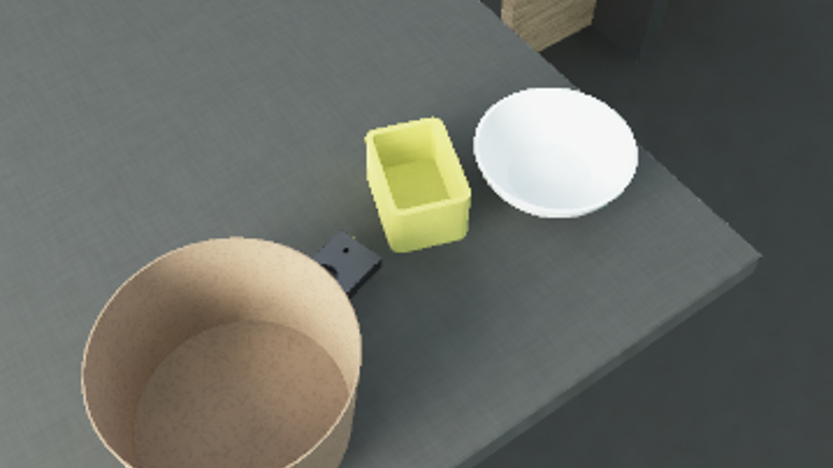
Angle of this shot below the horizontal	56°
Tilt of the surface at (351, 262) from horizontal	1°
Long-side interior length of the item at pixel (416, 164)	0.08 m
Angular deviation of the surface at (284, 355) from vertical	90°
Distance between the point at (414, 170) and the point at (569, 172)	0.13 m
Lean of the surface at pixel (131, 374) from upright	6°
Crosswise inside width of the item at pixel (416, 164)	0.05 m
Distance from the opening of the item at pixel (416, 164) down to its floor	0.05 m
